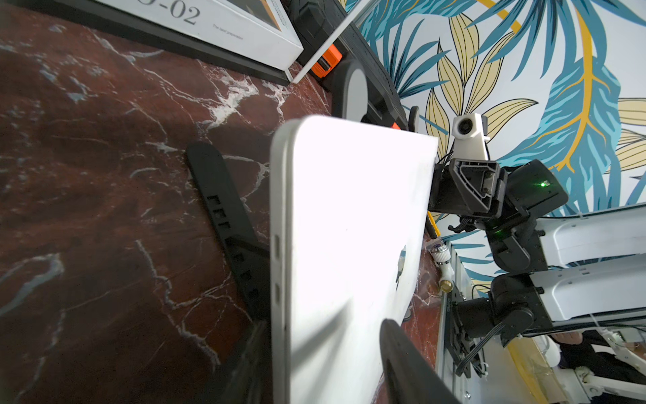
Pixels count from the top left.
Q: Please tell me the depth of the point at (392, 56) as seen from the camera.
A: ~27.9 inches.
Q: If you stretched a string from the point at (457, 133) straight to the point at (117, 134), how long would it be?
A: ~15.4 inches.
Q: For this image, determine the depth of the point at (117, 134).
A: ~5.9 inches.
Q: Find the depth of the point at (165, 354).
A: ~4.8 inches.
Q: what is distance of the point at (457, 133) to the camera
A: ~13.4 inches.
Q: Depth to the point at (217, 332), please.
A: ~5.7 inches.
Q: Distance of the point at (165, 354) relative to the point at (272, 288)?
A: ~4.2 inches.
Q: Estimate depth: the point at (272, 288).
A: ~2.5 inches.
